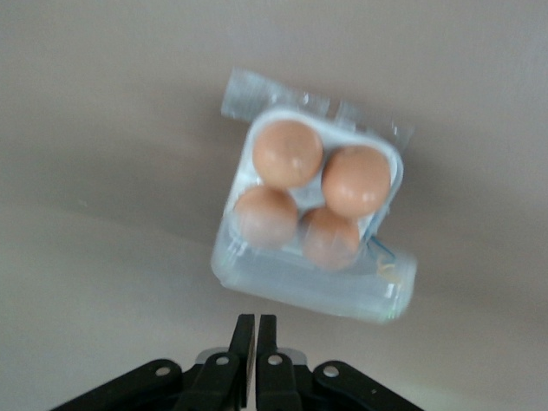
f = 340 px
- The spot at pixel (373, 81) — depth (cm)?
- 21.8 centimeters.
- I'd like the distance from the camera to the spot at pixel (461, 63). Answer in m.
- 0.212 meters.
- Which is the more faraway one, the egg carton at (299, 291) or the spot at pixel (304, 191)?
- The egg carton at (299, 291).
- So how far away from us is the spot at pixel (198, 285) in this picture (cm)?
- 30.6 centimeters.
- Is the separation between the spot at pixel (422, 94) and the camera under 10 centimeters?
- No.
